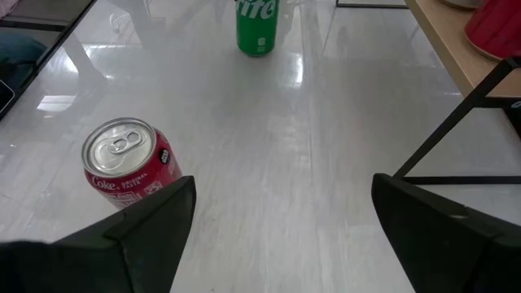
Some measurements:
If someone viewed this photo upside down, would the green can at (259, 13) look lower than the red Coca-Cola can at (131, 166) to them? yes
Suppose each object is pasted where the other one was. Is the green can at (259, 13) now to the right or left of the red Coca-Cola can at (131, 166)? left
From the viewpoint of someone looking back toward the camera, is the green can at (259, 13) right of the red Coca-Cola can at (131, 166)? no
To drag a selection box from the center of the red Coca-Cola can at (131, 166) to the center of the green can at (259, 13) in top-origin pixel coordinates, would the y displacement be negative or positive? negative
